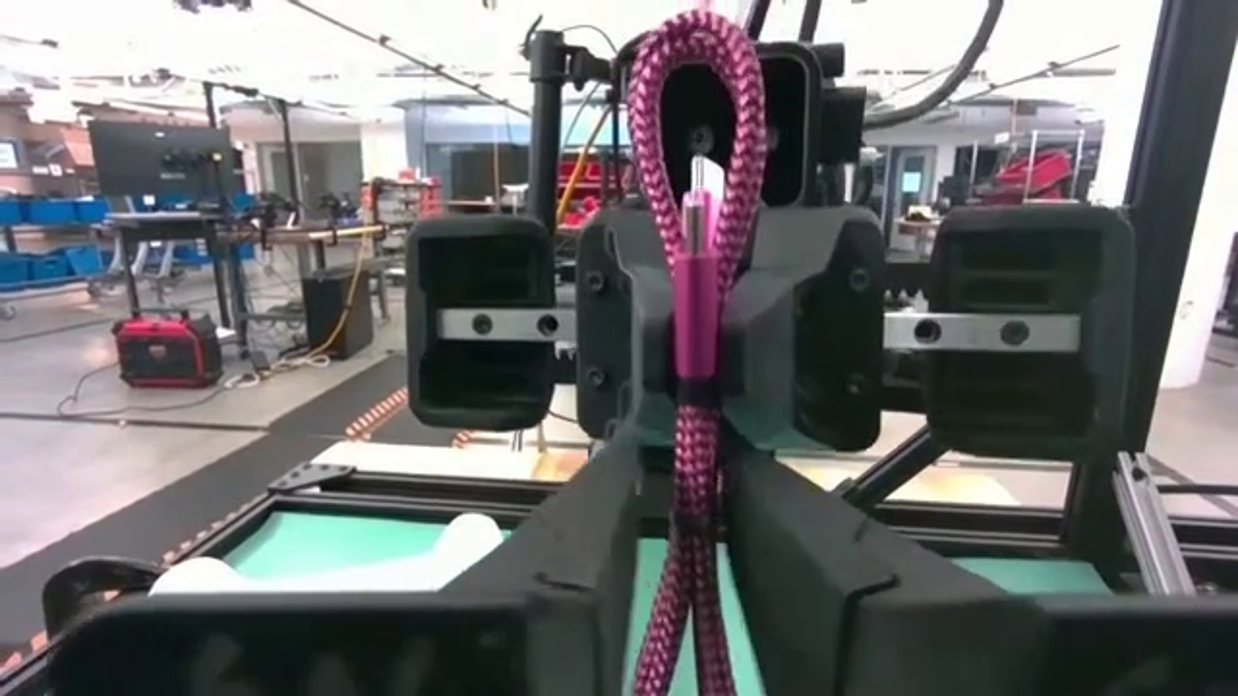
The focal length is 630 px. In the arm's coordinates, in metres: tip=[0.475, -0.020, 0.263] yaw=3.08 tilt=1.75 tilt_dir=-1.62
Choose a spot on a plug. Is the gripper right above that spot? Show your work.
Plug: at (699, 231)
Where the gripper would land: (682, 462)
Offset right in the image ≈ 0.000 m
Offset up in the image ≈ -0.002 m
Image right, in the arm's axes = (cos(yaw), sin(yaw)) = (cos(3.08), sin(3.08)) = (-0.998, 0.062)
Image up, in the arm's axes = (-sin(yaw), cos(yaw)) = (-0.062, -0.998)
Move = offset right × image right + offset up × image up = 0.000 × (-0.998, 0.062) + (-0.002) × (-0.062, -0.998) = (0.000, 0.002) m
Target = tip + move = (0.475, -0.020) + (0.000, 0.002) = (0.475, -0.018) m
Length of the move = √(0.000² + 0.002²) = 0.002 m
Lined up (within 0.02 m)? 0.002 < 0.02, so yes
